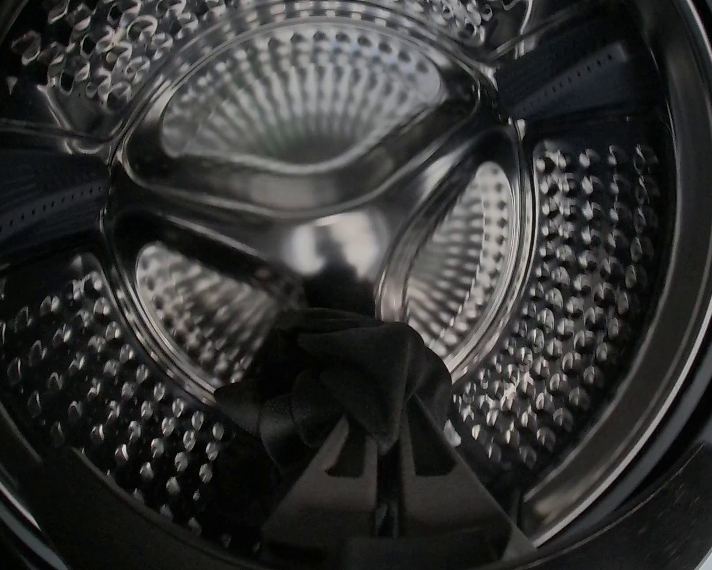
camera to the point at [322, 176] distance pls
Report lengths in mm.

175 mm

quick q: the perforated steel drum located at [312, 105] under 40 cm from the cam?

yes

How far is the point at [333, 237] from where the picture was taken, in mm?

190 mm

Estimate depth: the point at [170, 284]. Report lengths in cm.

20.0 cm

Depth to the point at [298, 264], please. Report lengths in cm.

19.6 cm

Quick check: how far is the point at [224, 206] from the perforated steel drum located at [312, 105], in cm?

12.1 cm

